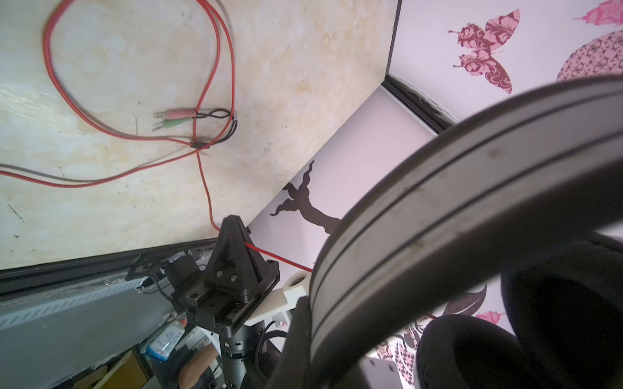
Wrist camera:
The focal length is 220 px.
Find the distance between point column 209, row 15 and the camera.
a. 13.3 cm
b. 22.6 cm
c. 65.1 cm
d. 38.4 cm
b.
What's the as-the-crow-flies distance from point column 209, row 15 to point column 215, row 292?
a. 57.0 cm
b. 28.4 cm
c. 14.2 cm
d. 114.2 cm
b.
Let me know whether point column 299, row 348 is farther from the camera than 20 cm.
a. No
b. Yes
a.
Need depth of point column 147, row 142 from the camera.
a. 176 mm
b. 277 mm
b.
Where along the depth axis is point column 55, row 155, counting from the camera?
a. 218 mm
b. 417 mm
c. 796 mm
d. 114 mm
a.
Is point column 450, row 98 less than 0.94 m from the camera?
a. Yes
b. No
a.
